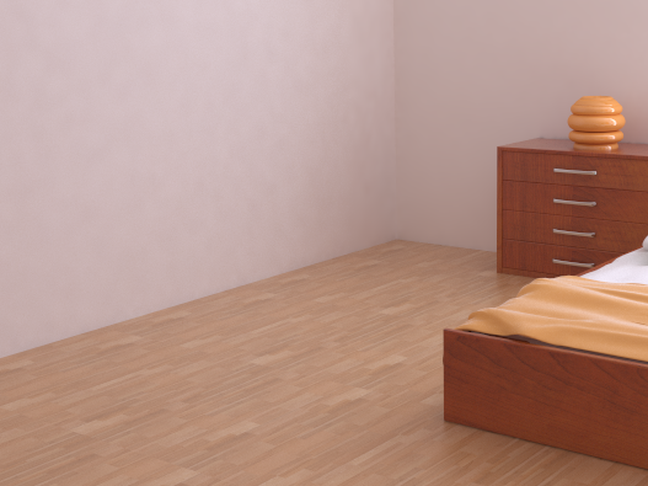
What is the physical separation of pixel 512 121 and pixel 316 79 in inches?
40.5

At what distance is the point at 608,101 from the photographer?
16.2 feet

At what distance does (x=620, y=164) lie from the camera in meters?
4.81

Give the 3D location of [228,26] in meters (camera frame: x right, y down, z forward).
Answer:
(-0.43, -0.98, 4.94)

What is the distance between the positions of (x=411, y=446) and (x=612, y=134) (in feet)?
7.57

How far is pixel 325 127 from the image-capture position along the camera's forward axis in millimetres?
5559

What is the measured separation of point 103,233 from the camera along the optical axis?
14.8 ft

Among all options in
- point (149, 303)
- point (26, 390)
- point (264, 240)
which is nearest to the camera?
point (26, 390)

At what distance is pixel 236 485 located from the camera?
2989 millimetres

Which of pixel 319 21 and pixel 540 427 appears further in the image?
pixel 319 21

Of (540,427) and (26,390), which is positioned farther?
(26,390)

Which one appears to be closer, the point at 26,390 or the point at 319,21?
the point at 26,390

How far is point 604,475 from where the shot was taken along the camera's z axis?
297cm

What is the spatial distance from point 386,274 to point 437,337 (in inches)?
42.6

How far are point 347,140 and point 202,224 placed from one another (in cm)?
112

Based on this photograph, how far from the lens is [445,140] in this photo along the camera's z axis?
5.84 meters

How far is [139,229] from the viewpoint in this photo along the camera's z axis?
466 cm

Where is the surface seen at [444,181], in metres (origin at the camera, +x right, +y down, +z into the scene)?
(0.66, -0.33, 5.90)

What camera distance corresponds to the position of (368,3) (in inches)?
226

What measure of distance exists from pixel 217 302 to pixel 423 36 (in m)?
1.93

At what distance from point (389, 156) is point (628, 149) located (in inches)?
58.8

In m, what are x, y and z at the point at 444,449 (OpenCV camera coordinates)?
(0.35, 0.60, 3.18)

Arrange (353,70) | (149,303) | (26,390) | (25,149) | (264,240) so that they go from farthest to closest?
(353,70) → (264,240) → (149,303) → (25,149) → (26,390)
